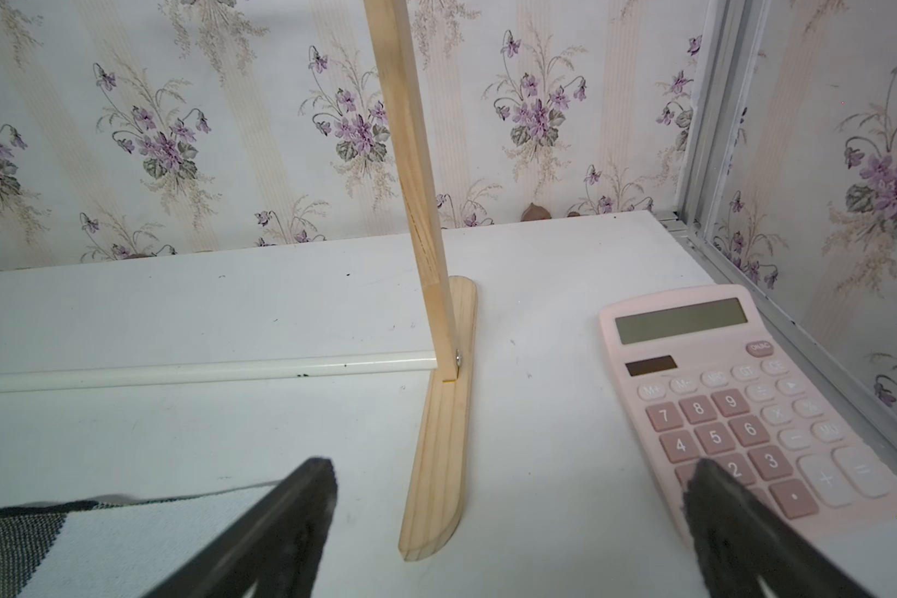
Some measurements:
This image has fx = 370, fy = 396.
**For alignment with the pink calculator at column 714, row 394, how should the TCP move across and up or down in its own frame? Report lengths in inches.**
5.1 inches to the right and 3.0 inches down

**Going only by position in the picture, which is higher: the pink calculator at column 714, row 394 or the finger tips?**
the pink calculator at column 714, row 394

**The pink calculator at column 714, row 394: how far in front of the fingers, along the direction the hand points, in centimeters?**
~10.7 centimeters

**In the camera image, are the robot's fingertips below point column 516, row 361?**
yes

